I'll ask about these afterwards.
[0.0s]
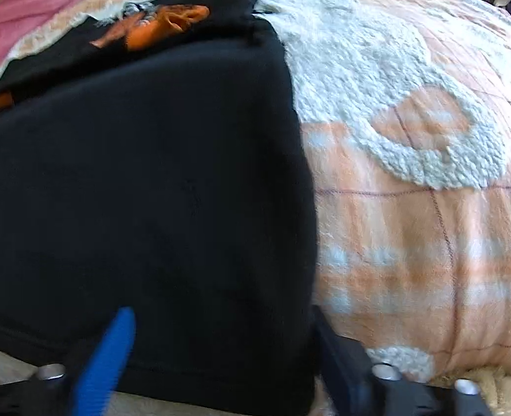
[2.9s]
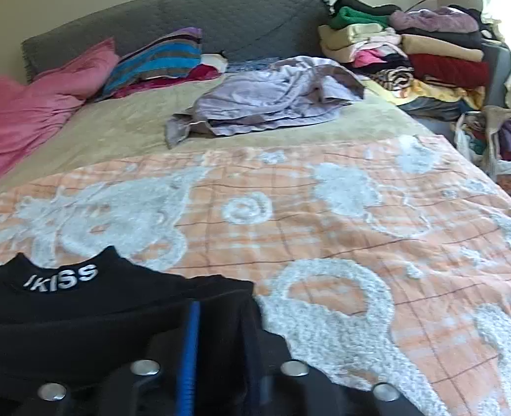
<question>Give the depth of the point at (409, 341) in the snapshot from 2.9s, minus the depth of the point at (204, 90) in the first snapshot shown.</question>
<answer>32 millimeters</answer>
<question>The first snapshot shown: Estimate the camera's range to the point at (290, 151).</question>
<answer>134 millimeters</answer>
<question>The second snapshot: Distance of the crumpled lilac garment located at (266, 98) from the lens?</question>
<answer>692 millimeters</answer>
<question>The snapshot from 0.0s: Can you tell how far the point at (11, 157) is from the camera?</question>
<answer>175 millimeters</answer>
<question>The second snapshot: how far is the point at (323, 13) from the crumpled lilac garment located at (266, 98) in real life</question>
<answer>1402 millimeters</answer>
